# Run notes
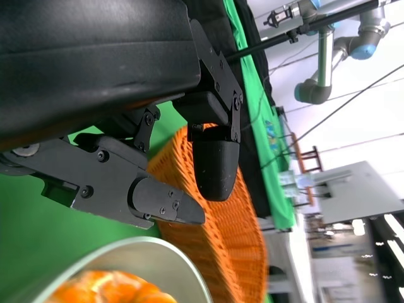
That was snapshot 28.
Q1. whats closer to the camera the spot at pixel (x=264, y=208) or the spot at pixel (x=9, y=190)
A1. The spot at pixel (x=9, y=190).

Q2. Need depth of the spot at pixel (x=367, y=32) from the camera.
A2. ~1.308 meters.

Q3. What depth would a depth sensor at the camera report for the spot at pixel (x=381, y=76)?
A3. ~1.562 meters.

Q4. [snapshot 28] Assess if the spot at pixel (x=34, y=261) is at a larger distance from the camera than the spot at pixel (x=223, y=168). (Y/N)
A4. Y.

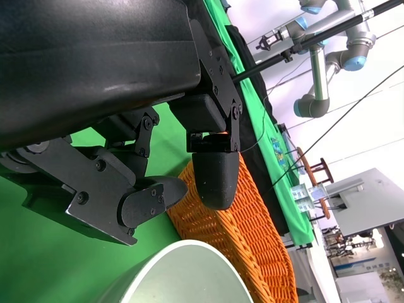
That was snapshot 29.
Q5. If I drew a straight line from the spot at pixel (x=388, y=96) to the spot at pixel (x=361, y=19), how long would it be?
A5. ~1.163 meters.

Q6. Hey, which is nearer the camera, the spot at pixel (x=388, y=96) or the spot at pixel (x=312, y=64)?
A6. The spot at pixel (x=312, y=64).

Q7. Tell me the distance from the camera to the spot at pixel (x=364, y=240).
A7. ~4.503 meters.

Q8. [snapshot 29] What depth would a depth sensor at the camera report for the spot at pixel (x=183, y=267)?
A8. ~0.196 meters.

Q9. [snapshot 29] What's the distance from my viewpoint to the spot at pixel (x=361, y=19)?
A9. ~0.721 meters.

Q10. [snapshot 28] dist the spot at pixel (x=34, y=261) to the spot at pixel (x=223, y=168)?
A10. ~0.162 meters.

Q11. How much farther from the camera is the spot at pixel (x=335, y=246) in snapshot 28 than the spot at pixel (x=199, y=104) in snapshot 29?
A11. 4.610 meters.

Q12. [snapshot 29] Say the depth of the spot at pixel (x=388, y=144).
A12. ~1.682 meters.

